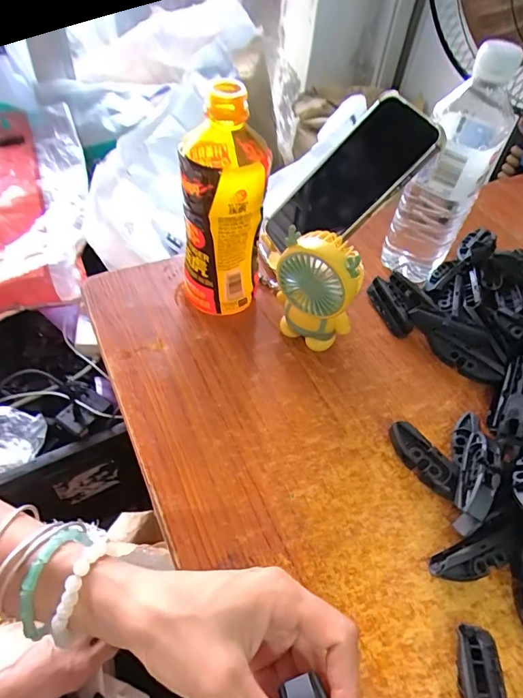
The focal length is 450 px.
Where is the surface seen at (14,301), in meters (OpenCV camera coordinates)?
(-0.395, -0.076, 0.723)

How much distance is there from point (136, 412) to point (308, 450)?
0.460ft

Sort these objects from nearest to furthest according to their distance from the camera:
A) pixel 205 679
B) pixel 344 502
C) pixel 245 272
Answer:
pixel 205 679, pixel 344 502, pixel 245 272

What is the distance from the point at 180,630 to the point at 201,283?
0.282 m

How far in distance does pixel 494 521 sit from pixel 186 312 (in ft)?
1.007

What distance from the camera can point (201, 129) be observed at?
341 mm

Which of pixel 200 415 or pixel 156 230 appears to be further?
pixel 156 230

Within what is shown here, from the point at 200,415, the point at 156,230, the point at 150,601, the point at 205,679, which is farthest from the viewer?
the point at 156,230

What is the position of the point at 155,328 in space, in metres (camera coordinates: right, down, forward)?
(-0.099, -0.019, 0.420)

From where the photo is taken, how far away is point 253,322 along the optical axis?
431 millimetres

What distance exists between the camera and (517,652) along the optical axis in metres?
0.278

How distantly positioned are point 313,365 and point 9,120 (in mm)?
826

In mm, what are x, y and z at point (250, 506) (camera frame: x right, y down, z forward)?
(-8, 112, 322)

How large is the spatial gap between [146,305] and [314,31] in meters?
1.419

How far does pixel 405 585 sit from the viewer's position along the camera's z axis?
0.297 m

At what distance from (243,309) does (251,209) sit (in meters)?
0.110

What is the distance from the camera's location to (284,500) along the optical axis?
32.6 cm

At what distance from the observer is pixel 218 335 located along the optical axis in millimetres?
421

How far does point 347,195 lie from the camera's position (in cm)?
41.2

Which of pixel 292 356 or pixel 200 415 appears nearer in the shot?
pixel 200 415

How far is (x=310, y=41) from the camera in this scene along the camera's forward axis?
1433 millimetres

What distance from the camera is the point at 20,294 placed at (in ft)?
2.341

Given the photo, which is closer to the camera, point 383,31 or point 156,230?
point 156,230
